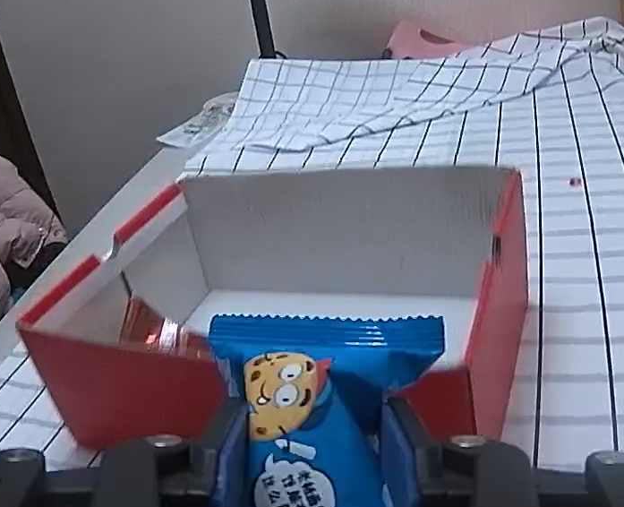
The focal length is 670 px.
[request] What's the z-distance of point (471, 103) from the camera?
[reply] 0.901 m
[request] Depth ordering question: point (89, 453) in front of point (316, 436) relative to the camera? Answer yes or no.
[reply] No
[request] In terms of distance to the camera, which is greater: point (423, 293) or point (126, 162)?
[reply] Point (126, 162)
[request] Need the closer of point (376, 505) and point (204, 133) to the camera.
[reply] Point (376, 505)
